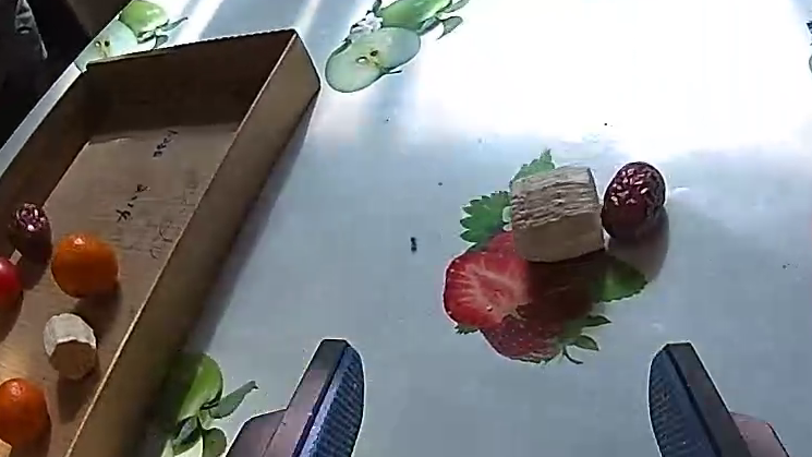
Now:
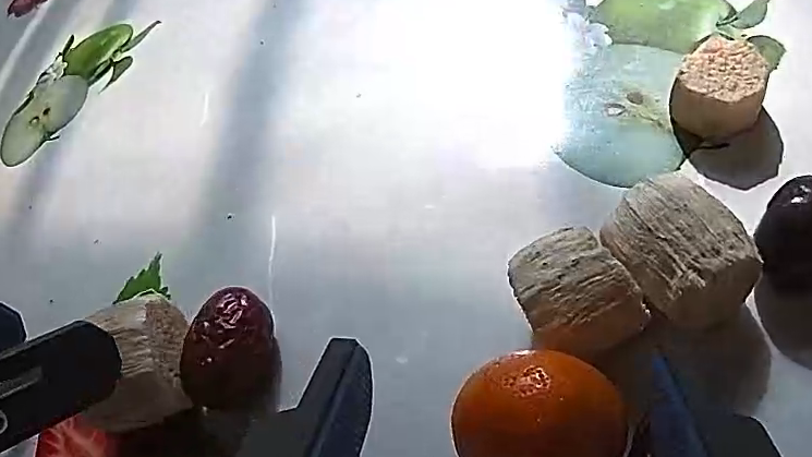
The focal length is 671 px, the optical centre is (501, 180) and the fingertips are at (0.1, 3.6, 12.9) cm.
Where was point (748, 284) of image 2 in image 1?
out of view
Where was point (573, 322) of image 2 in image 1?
out of view
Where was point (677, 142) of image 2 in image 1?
out of view
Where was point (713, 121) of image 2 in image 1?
out of view
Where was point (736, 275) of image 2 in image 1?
out of view
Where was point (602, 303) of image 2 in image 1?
out of view
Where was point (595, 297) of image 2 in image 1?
out of view
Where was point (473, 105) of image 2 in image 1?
[768, 64]
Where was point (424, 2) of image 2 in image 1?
out of view
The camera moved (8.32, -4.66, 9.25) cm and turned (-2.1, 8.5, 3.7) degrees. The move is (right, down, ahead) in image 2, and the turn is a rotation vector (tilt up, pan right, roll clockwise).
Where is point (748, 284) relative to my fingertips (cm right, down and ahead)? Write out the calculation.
In image 1: out of view, so can't triangulate
Estimated depth ≈ 13.6 cm
Right of the camera ≈ 5.3 cm
Down from the camera ≈ 2.2 cm
Offset = (right, down, depth) - fingertips = (5.3, 2.2, 13.6) - (0.1, 3.6, 12.9) = (5.2, -1.4, 0.7) cm
Between the fingers? no
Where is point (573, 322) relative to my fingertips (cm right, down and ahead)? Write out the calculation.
In image 1: out of view, so can't triangulate
Estimated depth ≈ 13.1 cm
Right of the camera = (x - centre x) · depth / focal length = (573 - 501) · 13.1 / 671 = 1.4 cm
Down from the camera = (y - centre y) · depth / focal length = (322 - 180) · 13.1 / 671 = 2.8 cm
Offset = (right, down, depth) - fingertips = (1.4, 2.8, 13.1) - (0.1, 3.6, 12.9) = (1.3, -0.8, 0.2) cm
Between the fingers? yes
